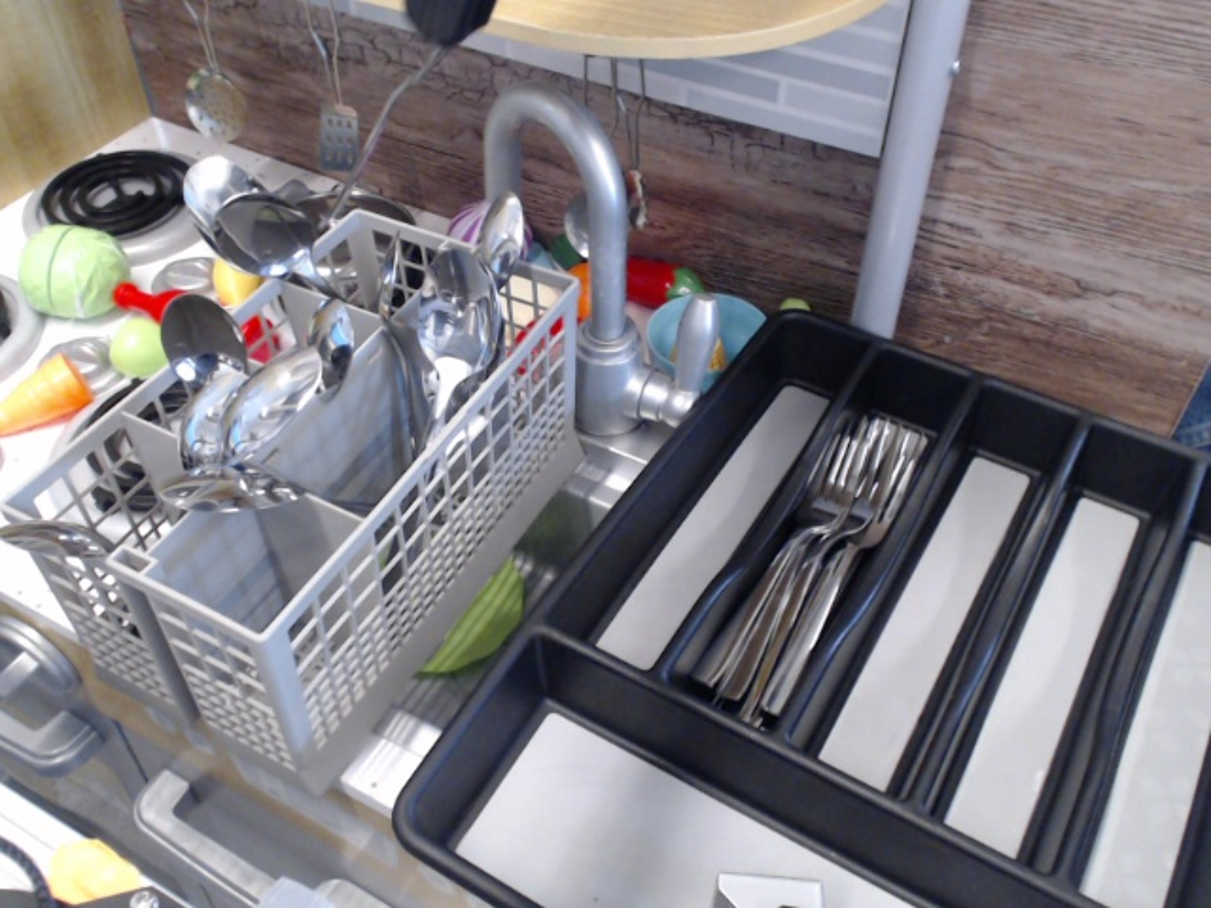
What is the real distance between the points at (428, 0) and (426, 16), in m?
0.006
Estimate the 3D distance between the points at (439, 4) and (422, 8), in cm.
1.4
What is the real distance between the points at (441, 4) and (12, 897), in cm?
33.2
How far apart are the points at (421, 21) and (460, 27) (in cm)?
1.8
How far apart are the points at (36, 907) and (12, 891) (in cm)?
0.7
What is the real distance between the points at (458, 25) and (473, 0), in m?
0.012
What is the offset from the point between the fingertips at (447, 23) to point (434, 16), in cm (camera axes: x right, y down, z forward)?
-0.5, -0.3, 0.0
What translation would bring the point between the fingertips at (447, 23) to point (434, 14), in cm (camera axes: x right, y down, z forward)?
-0.5, -0.3, -0.1
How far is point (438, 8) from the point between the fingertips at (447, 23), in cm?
0.7
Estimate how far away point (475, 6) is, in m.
0.413
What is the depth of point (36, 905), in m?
0.252
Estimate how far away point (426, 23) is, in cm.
43.3
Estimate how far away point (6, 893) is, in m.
0.254
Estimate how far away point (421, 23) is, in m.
0.428
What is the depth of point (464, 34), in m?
0.422
